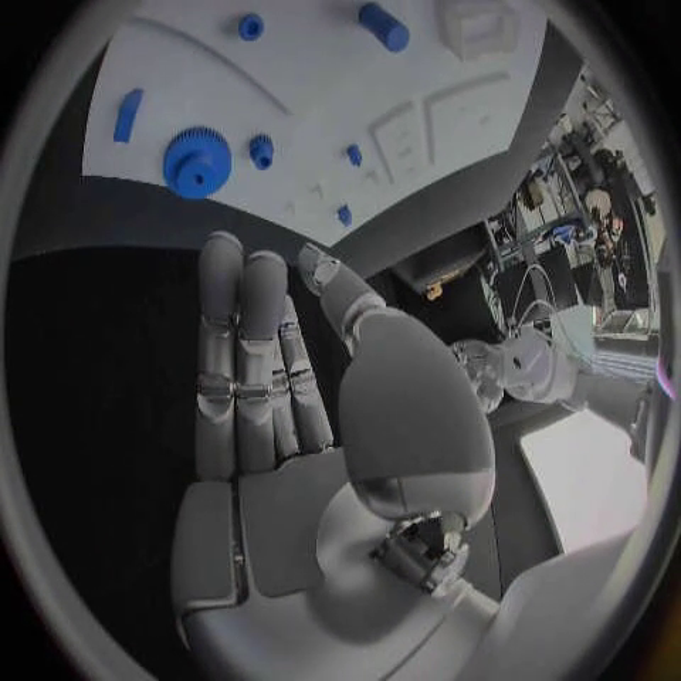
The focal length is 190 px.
In this picture, how far from the camera is the blue gear near (x=195, y=159), in millimeters?
Answer:
94 millimeters
What's the as-the-crow-flies distance from point (x=464, y=156) to point (x=422, y=239), in millimeters?
Answer:
319 millimeters
Relative to the camera, is point (x=305, y=229) nearer than point (x=314, y=189)? Return a boolean.
Answer:
false
Give me the range from the camera to point (x=195, y=217). (Unit: millimeters)
Answer:
170 millimeters
Compare point (x=491, y=297) with point (x=399, y=158): which one is closer to the camera?
Answer:
point (x=399, y=158)
depth check: point (x=464, y=156) beyond point (x=422, y=239)? Return a boolean.
Answer:
false
how far away is point (x=399, y=158) from the blue gear near (x=195, y=159)
(Unit: millimeters)
Answer:
218 millimeters
